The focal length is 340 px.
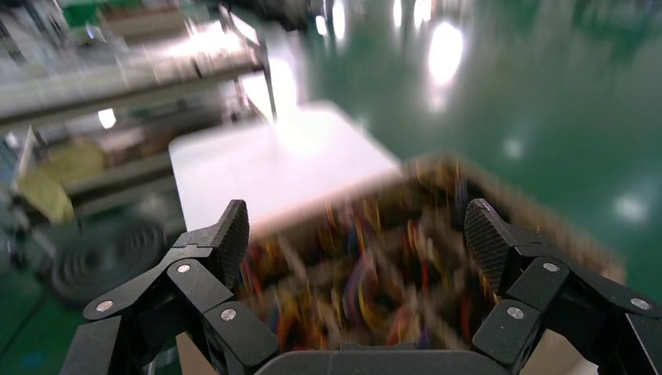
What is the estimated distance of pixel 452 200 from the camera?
1.508ft

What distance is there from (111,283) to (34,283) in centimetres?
105.0

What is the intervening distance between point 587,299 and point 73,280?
103.5 centimetres

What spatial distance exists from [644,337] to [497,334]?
3.7 cm

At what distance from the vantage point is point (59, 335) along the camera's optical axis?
4.268 ft

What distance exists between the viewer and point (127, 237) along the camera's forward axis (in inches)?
36.13

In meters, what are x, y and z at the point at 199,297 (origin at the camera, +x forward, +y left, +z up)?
(0.087, 0.034, -0.027)

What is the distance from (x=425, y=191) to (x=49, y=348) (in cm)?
154.4

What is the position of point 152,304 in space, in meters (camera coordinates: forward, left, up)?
(0.092, 0.049, -0.031)

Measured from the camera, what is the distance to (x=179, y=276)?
0.095 metres

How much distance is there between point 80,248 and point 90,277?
119 mm

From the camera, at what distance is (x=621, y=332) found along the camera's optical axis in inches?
3.32

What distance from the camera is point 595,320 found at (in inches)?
3.59

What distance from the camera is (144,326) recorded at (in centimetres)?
9.0

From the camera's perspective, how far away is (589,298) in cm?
9.3

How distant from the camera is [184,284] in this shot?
0.092 meters

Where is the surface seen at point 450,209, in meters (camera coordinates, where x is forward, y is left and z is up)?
(0.448, -0.154, -0.024)

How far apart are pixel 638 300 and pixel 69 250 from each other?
1.132m
